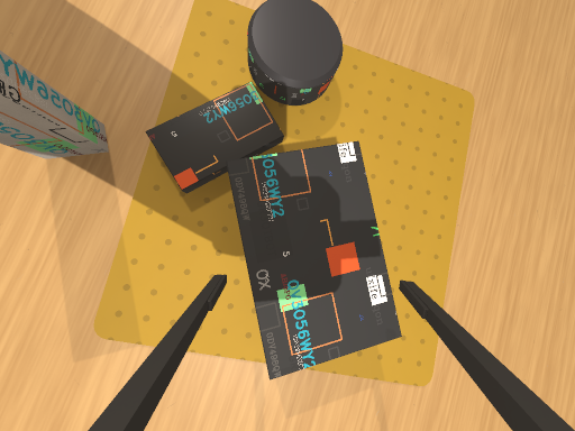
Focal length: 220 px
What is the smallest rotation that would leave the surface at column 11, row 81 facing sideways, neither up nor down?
Around 0°.
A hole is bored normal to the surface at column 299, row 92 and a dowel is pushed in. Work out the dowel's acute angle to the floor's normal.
Around 88°.
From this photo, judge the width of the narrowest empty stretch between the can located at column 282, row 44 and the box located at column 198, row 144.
Around 6 mm.
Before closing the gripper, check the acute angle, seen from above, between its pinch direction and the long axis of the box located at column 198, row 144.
Around 33°.
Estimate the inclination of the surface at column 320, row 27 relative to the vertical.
Around 90°.
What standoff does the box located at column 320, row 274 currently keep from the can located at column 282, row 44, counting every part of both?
Around 62 mm.
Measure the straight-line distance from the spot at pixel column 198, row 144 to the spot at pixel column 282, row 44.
Around 110 mm.
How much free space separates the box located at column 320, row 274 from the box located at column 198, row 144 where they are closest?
Around 10 mm.
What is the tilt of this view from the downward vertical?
Around 10°.
